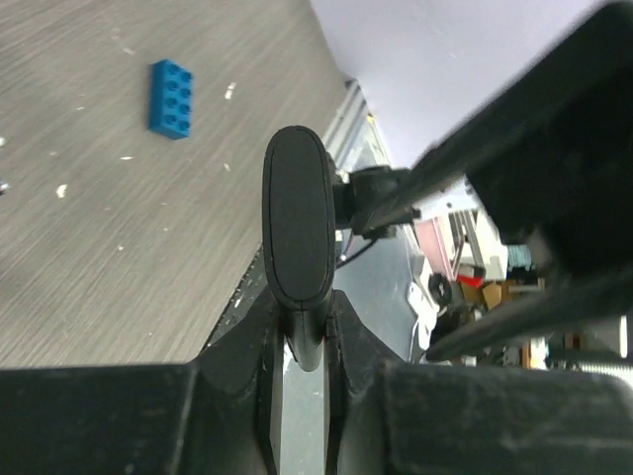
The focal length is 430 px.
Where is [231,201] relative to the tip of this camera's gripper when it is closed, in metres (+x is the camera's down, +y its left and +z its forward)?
(-0.058, 0.087, 0.319)

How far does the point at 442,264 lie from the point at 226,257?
2.221ft

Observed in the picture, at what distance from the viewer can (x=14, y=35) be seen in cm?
28.8

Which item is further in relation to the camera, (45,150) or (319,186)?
(45,150)

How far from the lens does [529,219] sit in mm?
198

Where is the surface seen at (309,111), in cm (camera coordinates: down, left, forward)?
(-18.6, 1.1, 62.9)

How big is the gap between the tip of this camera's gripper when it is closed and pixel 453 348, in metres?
0.066

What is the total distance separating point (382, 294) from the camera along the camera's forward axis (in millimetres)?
796

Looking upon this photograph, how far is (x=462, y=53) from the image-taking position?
672 millimetres

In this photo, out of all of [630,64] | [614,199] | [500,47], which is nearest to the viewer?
[630,64]

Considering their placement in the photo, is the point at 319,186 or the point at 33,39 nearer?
the point at 319,186

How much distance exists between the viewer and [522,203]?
0.198 meters

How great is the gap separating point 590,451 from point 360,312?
27.34 inches

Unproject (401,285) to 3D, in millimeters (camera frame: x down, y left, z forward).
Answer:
(99, -174, 884)

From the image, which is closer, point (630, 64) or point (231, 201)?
point (630, 64)

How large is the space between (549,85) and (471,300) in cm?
98.2

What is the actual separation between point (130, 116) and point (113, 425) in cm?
38.3

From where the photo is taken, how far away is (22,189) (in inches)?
11.23

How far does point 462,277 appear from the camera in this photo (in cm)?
106.3

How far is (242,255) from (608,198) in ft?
1.199

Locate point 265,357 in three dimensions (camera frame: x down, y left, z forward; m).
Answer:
(0.024, 0.010, 0.084)

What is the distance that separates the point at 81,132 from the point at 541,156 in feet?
1.035

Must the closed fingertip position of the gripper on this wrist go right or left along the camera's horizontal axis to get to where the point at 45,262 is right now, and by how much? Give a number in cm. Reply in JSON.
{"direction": "left", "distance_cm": 18.5}

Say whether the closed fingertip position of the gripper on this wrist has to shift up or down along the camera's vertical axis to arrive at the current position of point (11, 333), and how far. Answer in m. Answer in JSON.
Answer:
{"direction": "down", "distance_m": 0.044}

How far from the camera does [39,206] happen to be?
29.4 cm

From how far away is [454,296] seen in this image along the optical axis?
102.4 cm

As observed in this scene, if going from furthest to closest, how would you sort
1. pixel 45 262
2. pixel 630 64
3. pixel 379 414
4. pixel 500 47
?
1. pixel 500 47
2. pixel 45 262
3. pixel 630 64
4. pixel 379 414
